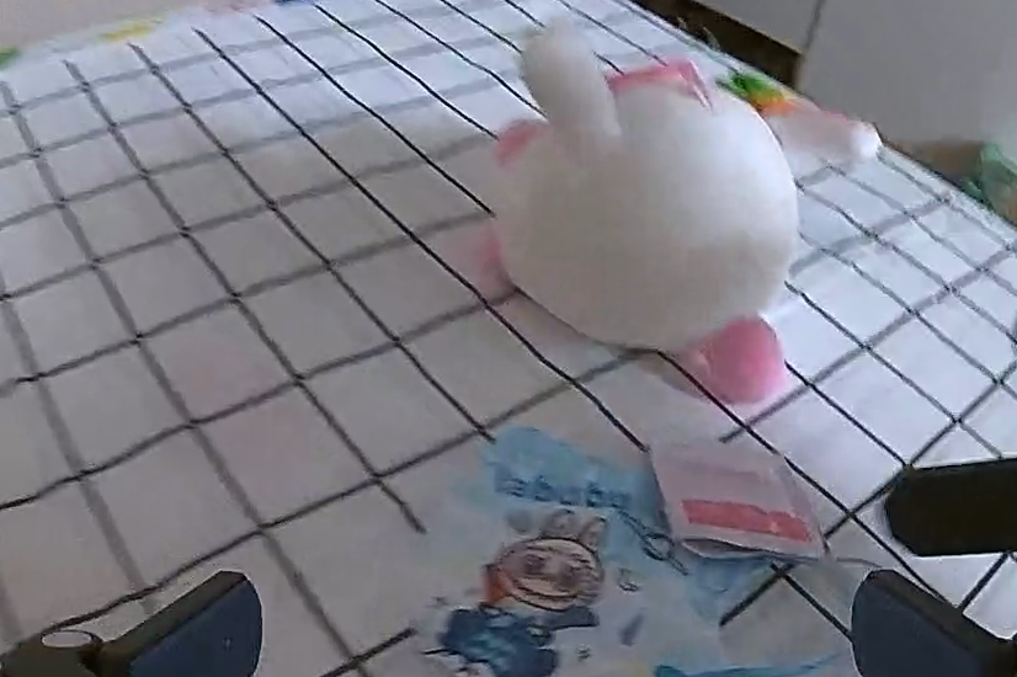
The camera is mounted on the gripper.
<question>Which edge of the image, left or right, should be trimmed inward to remove the blue printed face mask while keeping the small red-and-white packet at (734,507)?</question>
<answer>left</answer>
<question>Which side of the blue printed face mask would I tap, left or right as seen in the image, to move it closer to the small red-and-white packet at (734,507)?</question>
<answer>left</answer>
<question>Once the picture is rotated 180 degrees, which would have the smaller top-origin y pixel value, the white plush rabbit or the small red-and-white packet at (734,507)?</question>
<answer>the small red-and-white packet</answer>
